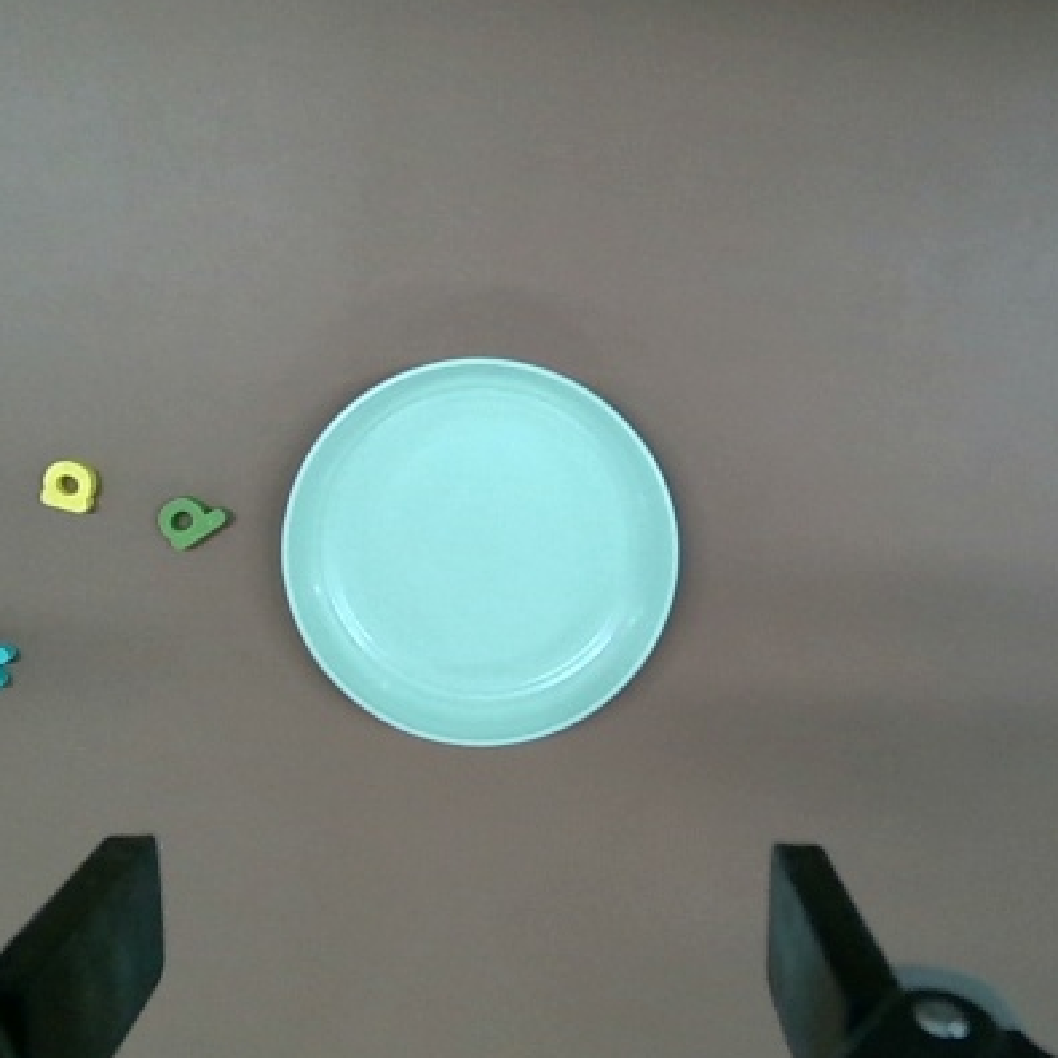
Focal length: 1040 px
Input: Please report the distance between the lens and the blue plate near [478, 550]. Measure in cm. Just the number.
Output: 54.4
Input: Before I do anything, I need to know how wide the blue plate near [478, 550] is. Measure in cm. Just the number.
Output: 19.8
